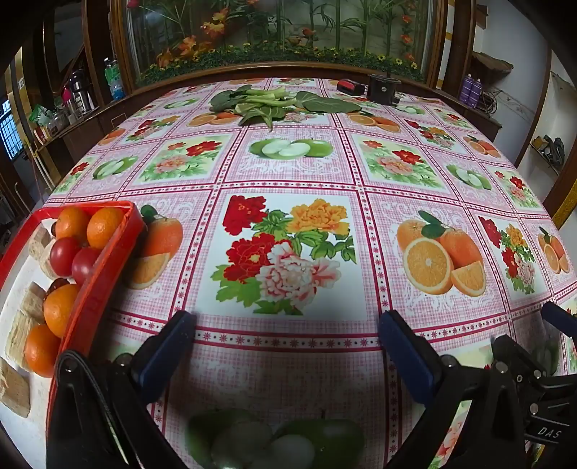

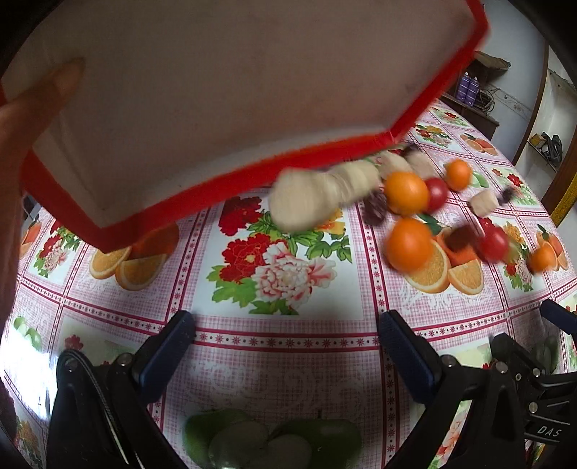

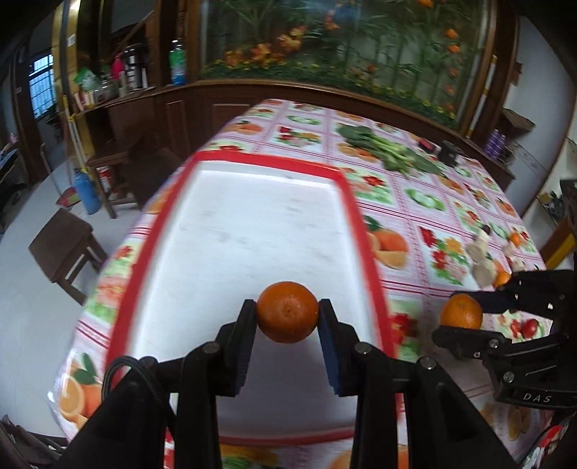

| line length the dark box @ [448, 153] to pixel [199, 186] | 62.4 cm |
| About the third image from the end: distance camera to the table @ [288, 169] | 19.0 cm |
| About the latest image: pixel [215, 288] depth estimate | 18.0 cm |
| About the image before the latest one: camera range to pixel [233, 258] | 13.6 cm |
